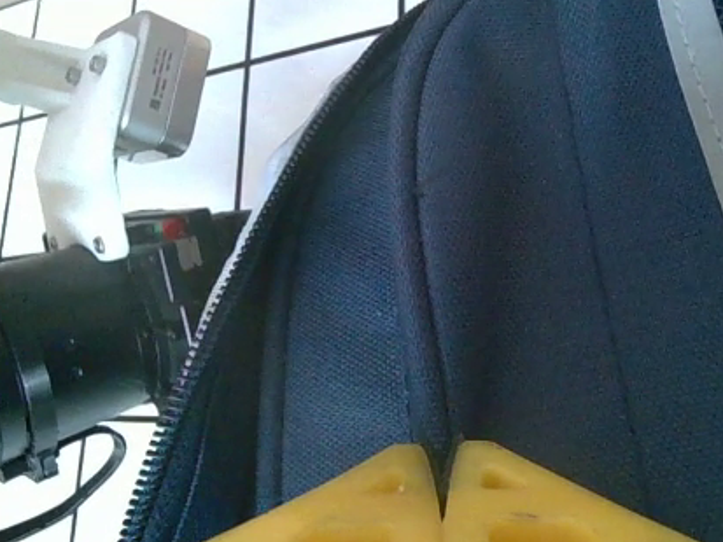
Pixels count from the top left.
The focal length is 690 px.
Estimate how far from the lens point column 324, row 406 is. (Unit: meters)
Close to 0.130 m.
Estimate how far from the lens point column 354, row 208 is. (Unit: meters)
Close to 0.135 m.
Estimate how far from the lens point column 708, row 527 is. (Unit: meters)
Close to 0.120 m.
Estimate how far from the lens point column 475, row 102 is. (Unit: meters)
Close to 0.137 m.
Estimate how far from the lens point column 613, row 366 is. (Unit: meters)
Close to 0.133 m.
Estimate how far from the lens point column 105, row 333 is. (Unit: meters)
Close to 0.211 m.
